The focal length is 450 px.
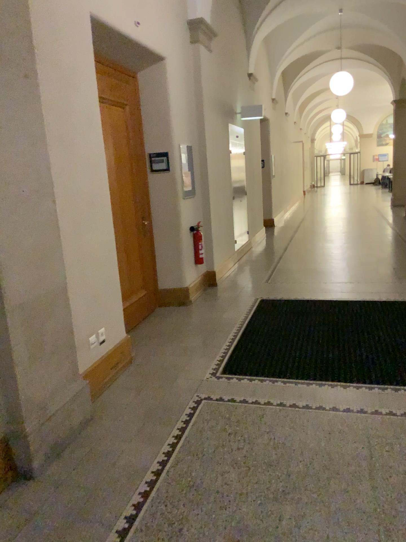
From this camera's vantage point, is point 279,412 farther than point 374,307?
No

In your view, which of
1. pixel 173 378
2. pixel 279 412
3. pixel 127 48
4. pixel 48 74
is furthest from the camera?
pixel 127 48

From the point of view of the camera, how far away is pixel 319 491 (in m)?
2.08

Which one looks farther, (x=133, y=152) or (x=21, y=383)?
(x=133, y=152)

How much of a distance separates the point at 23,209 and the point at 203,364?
1.88 m

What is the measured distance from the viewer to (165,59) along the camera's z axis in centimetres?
469

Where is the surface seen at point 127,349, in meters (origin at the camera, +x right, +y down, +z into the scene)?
(-0.62, 0.70, 3.69)

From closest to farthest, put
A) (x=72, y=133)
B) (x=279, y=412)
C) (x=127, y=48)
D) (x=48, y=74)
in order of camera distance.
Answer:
(x=48, y=74), (x=279, y=412), (x=72, y=133), (x=127, y=48)

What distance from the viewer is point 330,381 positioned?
311 centimetres

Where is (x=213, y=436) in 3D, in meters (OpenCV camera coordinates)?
(0.07, 0.97, 2.55)

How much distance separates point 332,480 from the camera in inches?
84.3

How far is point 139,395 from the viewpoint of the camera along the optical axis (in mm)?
3104

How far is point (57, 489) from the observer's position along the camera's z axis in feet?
7.22

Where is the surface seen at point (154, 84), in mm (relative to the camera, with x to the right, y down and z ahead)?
(-503, -1897, 4711)

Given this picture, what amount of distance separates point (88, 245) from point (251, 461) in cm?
175

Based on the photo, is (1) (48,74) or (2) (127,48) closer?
(1) (48,74)

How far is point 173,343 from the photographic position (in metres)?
4.05

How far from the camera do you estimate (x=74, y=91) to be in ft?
9.77

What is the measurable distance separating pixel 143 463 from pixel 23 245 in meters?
1.30

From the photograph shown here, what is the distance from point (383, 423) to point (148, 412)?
142 cm

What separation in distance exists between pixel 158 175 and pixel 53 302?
2728mm

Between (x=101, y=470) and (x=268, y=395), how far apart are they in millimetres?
1177

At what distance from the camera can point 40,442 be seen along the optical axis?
236cm
